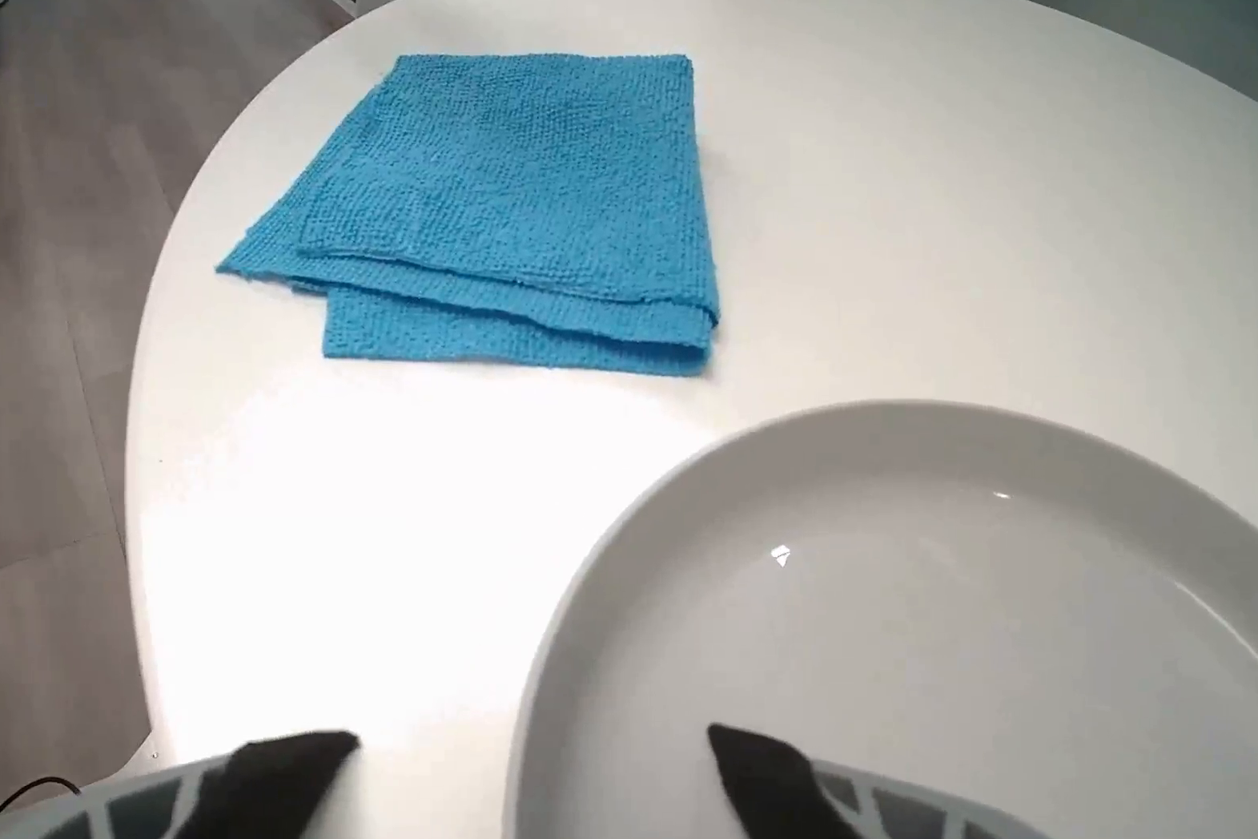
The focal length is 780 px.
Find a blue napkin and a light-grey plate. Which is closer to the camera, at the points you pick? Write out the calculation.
Blue napkin: pixel (497, 217), depth ≈ 22.1 cm
Light-grey plate: pixel (1005, 605), depth ≈ 15.2 cm
Compare the depths: 15.2 < 22.1
Answer: light-grey plate
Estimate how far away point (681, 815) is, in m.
0.119
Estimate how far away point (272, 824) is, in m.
0.105
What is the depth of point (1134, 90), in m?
0.431
